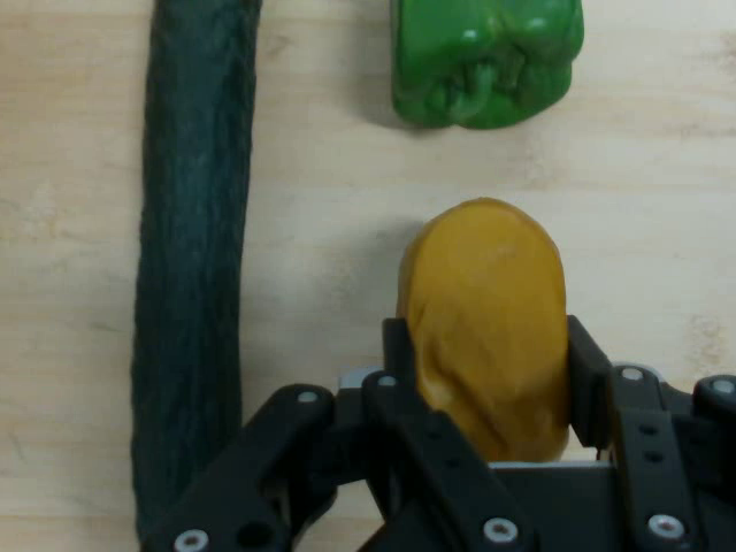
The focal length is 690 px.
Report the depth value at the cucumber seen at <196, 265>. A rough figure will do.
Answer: approximately 234 mm
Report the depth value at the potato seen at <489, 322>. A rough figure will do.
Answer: approximately 172 mm
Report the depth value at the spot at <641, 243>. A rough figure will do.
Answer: approximately 266 mm
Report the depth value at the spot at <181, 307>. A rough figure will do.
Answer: approximately 232 mm
